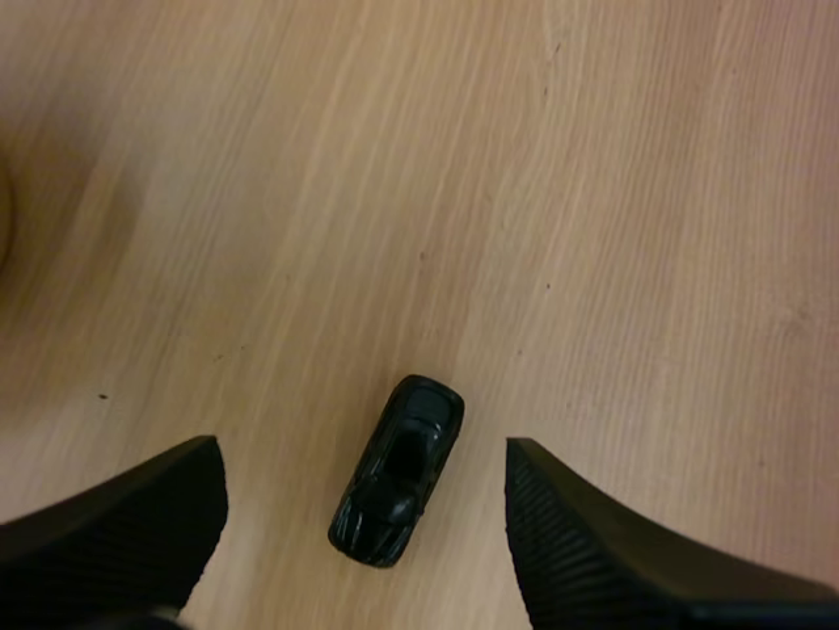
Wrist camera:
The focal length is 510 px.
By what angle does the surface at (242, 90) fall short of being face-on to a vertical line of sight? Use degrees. ~0 degrees.
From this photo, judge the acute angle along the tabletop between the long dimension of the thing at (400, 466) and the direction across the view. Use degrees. ~64 degrees.
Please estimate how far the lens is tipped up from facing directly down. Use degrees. ~11 degrees.
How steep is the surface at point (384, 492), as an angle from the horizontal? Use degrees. ~10 degrees.
